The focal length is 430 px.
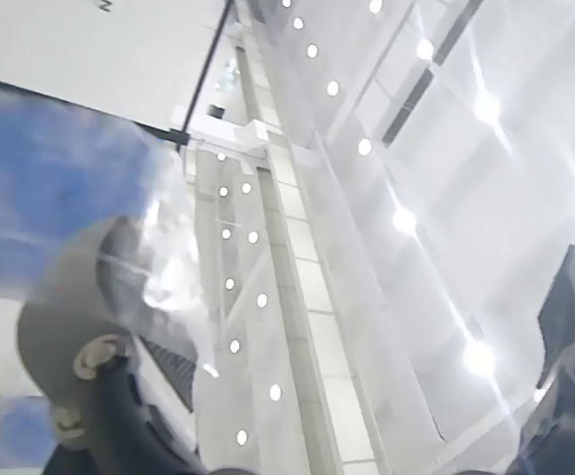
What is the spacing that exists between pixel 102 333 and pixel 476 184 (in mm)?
5244

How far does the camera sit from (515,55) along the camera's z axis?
4.47 m

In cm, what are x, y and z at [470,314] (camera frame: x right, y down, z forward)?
(209.2, 89.0, 465.4)

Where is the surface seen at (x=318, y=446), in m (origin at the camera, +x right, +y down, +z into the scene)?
(0.409, 2.775, 5.640)

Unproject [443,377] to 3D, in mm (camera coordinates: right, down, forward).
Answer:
(1816, 1653, 4777)

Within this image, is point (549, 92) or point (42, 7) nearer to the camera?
point (42, 7)

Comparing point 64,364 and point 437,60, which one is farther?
point 437,60

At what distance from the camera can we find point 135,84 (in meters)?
2.36

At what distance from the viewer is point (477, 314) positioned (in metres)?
4.57

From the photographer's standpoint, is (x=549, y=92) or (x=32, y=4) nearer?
(x=32, y=4)

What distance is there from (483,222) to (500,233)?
269mm

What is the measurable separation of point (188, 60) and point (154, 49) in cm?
17.1

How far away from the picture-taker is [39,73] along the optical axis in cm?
226.1

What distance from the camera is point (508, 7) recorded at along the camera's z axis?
15.037 feet

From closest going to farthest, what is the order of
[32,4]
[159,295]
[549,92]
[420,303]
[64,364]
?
[64,364] < [159,295] < [32,4] < [549,92] < [420,303]

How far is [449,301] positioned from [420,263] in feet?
2.20

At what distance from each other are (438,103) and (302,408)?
4537mm

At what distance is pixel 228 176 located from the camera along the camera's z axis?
28.193 feet

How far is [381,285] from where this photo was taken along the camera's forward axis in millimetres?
5873

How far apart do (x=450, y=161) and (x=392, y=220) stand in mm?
1134

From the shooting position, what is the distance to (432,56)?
17.979ft

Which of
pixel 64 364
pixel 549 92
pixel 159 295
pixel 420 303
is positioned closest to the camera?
pixel 64 364

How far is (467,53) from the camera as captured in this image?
5074mm
